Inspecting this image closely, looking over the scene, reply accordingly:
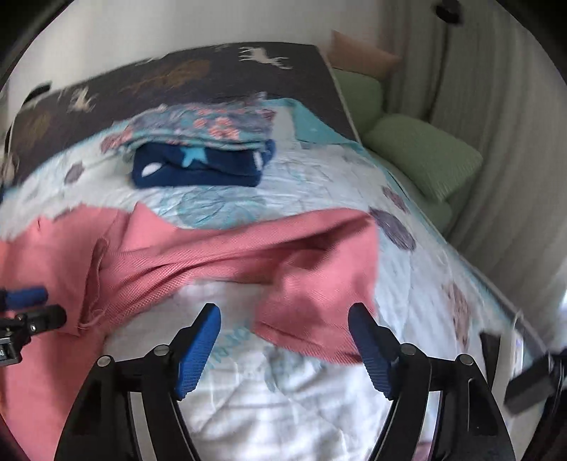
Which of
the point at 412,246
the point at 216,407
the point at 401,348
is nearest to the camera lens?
the point at 401,348

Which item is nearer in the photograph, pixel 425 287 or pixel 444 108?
pixel 425 287

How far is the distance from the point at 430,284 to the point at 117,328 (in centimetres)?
29.1

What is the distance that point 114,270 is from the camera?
0.114m

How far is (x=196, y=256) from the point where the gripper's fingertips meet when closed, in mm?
66

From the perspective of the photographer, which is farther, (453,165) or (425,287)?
(453,165)

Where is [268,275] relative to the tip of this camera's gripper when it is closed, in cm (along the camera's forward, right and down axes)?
(1.1, -1.2, -1.9)

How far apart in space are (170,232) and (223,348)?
101mm

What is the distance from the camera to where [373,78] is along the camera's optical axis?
0.775 metres

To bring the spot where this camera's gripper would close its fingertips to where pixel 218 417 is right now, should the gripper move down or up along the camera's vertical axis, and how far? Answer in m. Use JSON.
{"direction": "down", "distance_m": 0.051}

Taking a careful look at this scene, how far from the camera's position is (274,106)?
2.017 feet

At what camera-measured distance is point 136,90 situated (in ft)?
1.782

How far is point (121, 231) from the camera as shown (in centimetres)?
14.5

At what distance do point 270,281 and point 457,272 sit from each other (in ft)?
0.929

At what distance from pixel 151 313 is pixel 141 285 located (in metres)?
0.019

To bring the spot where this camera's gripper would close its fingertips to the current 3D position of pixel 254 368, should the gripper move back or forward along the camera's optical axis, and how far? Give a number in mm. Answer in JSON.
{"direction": "back", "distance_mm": 22}

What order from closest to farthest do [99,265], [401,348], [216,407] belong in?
[401,348] < [216,407] < [99,265]

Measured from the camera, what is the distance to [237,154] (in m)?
0.230

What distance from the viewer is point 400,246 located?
25.2 centimetres

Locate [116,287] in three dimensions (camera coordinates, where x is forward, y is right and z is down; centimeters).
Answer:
(11.3, -11.4, 2.7)

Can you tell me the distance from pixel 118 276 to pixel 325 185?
0.980ft

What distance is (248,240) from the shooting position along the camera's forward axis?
5.53 inches

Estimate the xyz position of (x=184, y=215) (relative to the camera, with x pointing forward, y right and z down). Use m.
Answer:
(0.195, -0.098, -0.031)

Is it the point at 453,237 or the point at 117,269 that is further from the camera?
the point at 453,237

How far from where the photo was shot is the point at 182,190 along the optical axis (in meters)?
0.227

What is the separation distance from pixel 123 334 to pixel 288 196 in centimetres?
23.1

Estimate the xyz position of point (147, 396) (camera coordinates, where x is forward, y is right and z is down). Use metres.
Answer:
(0.044, -0.041, 0.044)
